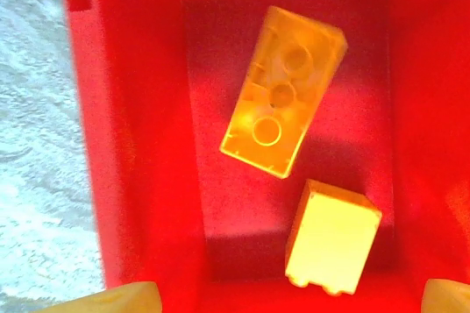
(1) In terms of the image's left and right, which way does the yellow brick at x=299, y=53 go to reach the red tray at x=427, y=126?
Solution: Right.
(2) In this photo, would you say the red tray at x=427, y=126 is down or up from the yellow brick at x=299, y=53?
Solution: Down.
